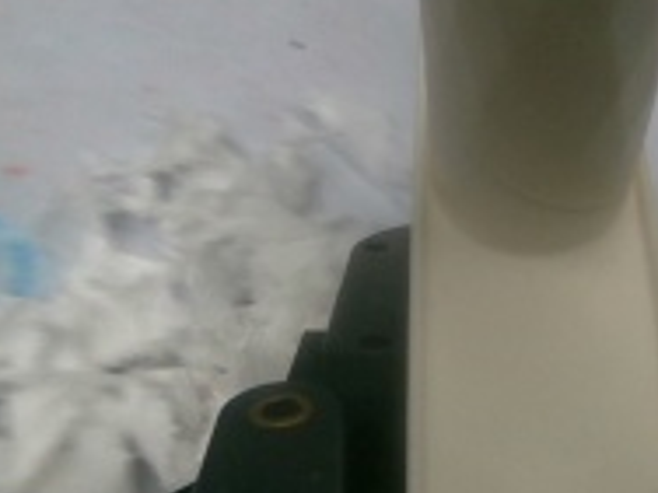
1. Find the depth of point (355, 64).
It's about 22.5 centimetres away.
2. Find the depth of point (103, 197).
It's about 20.3 centimetres away.
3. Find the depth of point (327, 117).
It's about 21.3 centimetres away.
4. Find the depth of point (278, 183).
It's about 19.9 centimetres away.
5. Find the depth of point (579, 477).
It's about 7.0 centimetres away.
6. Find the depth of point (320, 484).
It's about 6.4 centimetres away.
